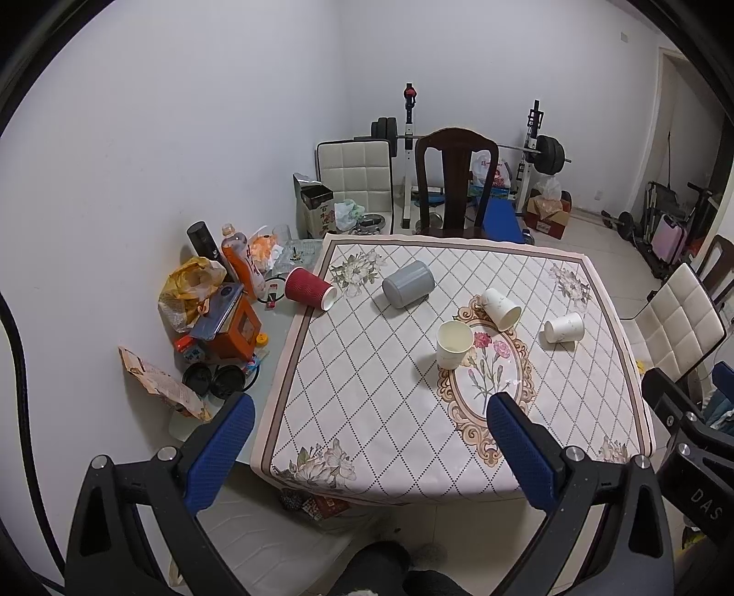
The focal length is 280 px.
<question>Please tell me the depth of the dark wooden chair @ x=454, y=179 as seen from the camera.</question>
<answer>48.7in.</answer>
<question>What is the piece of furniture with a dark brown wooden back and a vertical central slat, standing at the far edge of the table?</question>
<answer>It is a wooden chair.</answer>
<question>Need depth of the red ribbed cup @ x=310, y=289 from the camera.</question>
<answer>25.5in.</answer>
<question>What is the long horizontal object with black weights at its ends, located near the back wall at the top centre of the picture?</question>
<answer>It is a barbell resting on a rack.</answer>
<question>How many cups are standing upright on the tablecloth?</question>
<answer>One cup.</answer>
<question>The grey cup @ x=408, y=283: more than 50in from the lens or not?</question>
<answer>Nope.</answer>
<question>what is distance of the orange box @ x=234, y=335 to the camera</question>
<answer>21.5in.</answer>
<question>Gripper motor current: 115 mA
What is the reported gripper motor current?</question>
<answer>115 mA</answer>
